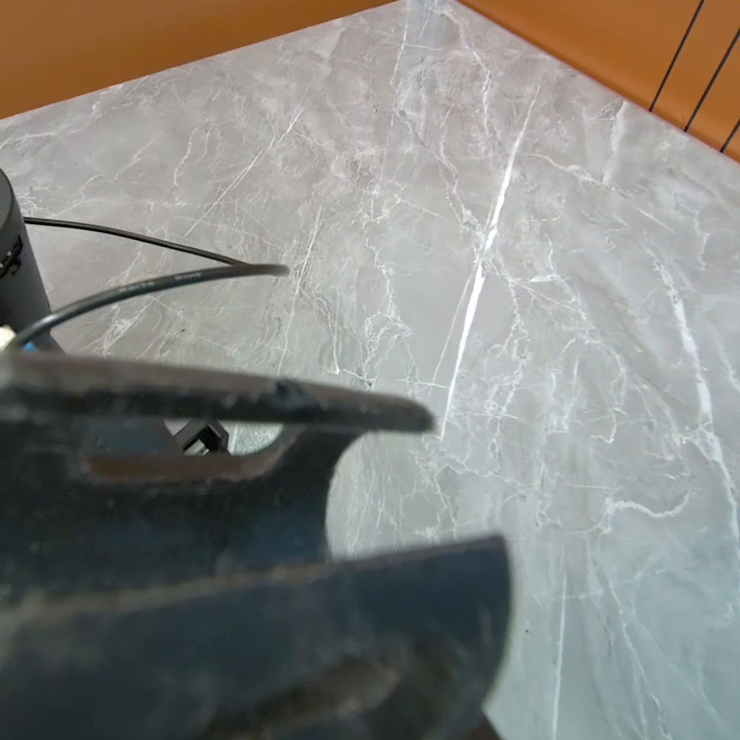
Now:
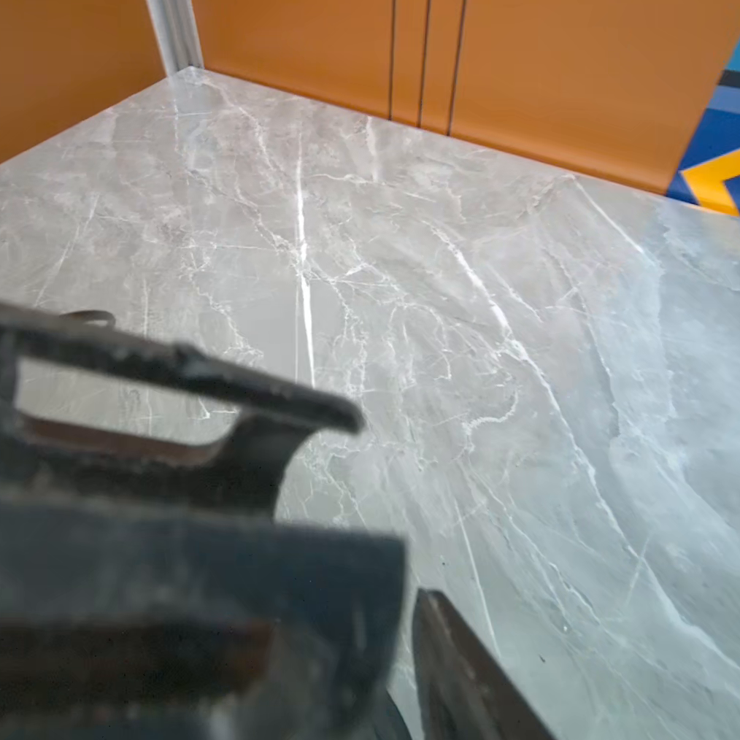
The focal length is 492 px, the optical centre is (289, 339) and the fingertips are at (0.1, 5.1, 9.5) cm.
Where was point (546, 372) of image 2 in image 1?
[738, 487]
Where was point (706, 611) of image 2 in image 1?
out of view
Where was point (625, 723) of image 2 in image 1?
out of view
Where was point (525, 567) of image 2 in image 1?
[620, 683]
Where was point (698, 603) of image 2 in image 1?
out of view
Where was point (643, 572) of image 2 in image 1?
out of view
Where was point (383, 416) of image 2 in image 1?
[517, 450]
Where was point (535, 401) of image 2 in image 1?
[709, 513]
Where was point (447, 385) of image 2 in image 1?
[604, 449]
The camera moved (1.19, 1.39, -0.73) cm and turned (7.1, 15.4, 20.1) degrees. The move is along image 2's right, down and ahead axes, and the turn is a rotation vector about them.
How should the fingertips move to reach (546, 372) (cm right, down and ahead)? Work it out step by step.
Match in image 1: (738, 487)
Lens distortion: small, but non-square pixels can throw off triangulation
Estimated depth ≈ 29.6 cm
Right of the camera = (x − centre x) × depth ÷ focal length = (546 − 289) × 29.6 ÷ 492 = 15.5 cm
Down from the camera = (y − centre y) × depth ÷ focal length = (372 − 339) × 29.6 ÷ 492 = 2.0 cm
From the fingertips = (right, down, depth) − fingertips = (15.5, 2.0, 29.6) − (0.1, 5.1, 9.5) = (15.4, -3.1, 20.1) cm
Would closing now pinch that exact spot? no
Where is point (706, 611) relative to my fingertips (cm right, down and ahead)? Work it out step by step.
Match in image 1: out of view, so can't triangulate
Estimated depth ≈ 20.9 cm
Right of the camera ≈ 17.8 cm
Down from the camera ≈ 10.8 cm
From the fingertips = (right, down, depth) − fingertips = (17.8, 10.8, 20.9) − (0.1, 5.1, 9.5) = (17.7, 5.7, 11.4) cm
Would closing now pinch that exact spot? no
